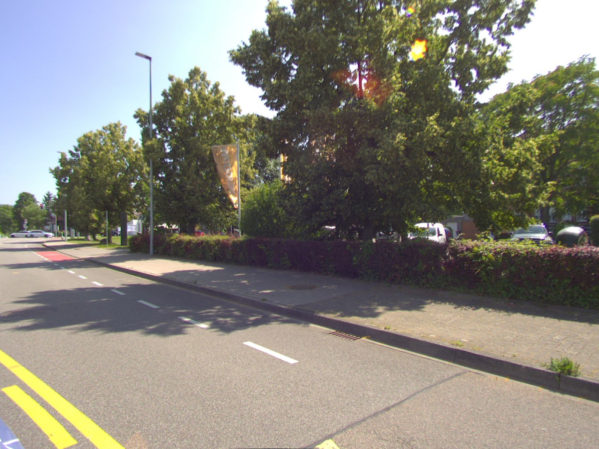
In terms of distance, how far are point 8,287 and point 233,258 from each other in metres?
6.73

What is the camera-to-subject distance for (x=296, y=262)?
35.9 ft

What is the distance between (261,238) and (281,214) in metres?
2.49

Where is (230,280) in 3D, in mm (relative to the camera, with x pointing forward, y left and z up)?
(10116, 1892, -1476)

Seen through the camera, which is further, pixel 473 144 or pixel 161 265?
pixel 161 265

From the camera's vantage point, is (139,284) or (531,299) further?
(139,284)

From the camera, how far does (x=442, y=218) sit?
29.4ft

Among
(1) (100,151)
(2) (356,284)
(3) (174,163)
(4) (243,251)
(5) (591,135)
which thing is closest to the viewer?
(2) (356,284)

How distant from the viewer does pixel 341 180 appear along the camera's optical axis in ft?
35.3

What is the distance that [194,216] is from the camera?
1919 centimetres

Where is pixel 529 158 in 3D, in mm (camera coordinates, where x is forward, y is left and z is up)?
(9430, -5572, 1570)

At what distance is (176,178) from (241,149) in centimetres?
433

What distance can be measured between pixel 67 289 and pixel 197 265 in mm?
5017

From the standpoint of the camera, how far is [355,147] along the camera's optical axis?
12073 millimetres

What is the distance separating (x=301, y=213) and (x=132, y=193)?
93.0ft

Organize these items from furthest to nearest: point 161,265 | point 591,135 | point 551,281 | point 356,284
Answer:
point 591,135 → point 161,265 → point 356,284 → point 551,281

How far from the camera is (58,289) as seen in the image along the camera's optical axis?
9430 millimetres

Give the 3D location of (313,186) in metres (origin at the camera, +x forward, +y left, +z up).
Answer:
(11.38, -0.42, 1.12)

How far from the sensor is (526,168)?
9.58 meters

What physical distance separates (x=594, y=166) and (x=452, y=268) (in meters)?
37.2

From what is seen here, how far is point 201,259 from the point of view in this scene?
15504 mm

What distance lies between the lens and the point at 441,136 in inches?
318

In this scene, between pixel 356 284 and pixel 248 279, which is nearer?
pixel 356 284
